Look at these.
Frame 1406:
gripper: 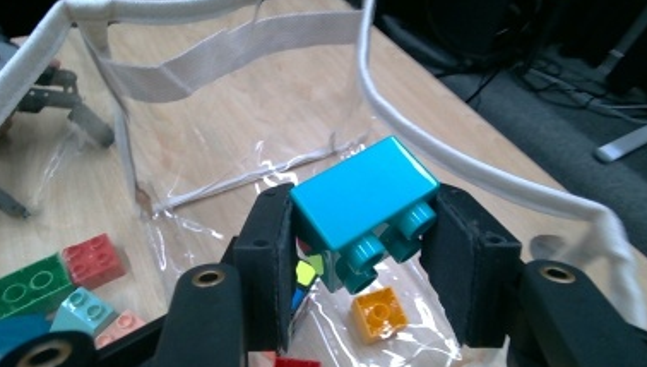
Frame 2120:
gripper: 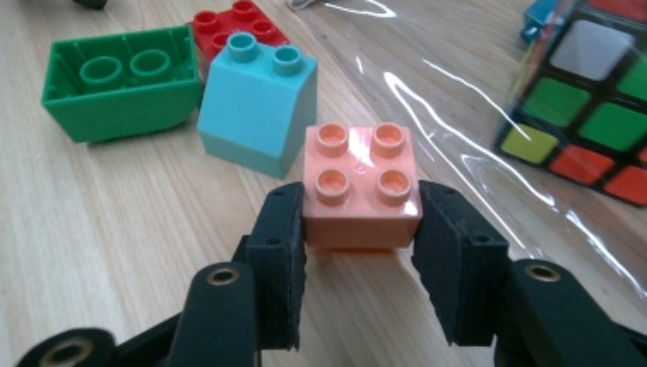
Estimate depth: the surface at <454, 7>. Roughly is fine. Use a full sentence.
Looking through the camera, the surface at <454, 7> is about 19 cm away.
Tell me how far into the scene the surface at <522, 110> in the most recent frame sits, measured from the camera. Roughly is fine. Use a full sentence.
The depth of the surface at <522, 110> in the most recent frame is 12 cm.
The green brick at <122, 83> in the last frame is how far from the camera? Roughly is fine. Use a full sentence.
The estimated depth of the green brick at <122, 83> in the last frame from the camera is 13 cm.
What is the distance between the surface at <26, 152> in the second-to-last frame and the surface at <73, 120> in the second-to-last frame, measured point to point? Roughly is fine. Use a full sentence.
The estimated distance from the surface at <73, 120> in the second-to-last frame to the surface at <26, 152> in the second-to-last frame is 5 cm.
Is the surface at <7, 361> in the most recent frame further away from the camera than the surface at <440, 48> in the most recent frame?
no
